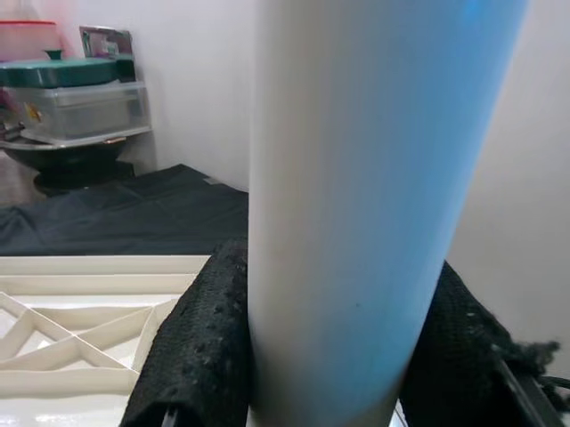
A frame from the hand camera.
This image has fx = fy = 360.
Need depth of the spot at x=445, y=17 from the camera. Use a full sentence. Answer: The depth of the spot at x=445, y=17 is 0.046 metres.
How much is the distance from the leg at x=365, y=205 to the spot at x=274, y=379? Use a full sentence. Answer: Measured point to point, the leg at x=365, y=205 and the spot at x=274, y=379 are 0.036 metres apart.
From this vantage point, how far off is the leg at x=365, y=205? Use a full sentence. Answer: The depth of the leg at x=365, y=205 is 0.053 metres.
